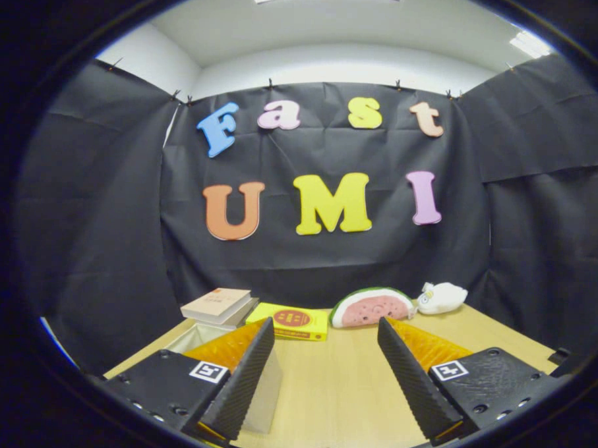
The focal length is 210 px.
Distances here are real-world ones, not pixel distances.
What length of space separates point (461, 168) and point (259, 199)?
1118 millimetres

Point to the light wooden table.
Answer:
(339, 389)

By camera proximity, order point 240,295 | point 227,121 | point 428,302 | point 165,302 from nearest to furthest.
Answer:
point 428,302 → point 240,295 → point 165,302 → point 227,121

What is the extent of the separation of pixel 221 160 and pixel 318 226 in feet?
2.34

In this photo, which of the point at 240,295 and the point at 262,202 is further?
the point at 262,202

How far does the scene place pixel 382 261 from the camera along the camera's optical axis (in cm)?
93.4

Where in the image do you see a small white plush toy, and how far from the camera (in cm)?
(441,297), 57.8 cm

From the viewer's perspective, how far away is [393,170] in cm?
97.4

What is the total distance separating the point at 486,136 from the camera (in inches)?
28.51

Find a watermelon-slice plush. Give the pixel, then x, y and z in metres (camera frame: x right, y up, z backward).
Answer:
[372, 308], at (0.236, -0.325, -0.630)

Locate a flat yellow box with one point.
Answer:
[291,321]

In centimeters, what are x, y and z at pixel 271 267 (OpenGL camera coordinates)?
(-13.5, -24.2, -101.0)

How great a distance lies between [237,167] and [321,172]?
46.3cm

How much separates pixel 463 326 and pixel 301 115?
4.486 ft

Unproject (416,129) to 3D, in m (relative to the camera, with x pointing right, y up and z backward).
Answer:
(0.637, 0.628, -0.954)

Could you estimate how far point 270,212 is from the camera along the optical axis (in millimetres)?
1050

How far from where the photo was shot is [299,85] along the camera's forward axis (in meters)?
1.07

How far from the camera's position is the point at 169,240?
104.6 cm

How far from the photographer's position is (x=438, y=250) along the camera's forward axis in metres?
0.90

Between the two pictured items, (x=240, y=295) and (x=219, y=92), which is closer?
(x=240, y=295)

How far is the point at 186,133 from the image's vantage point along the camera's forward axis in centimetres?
114.7
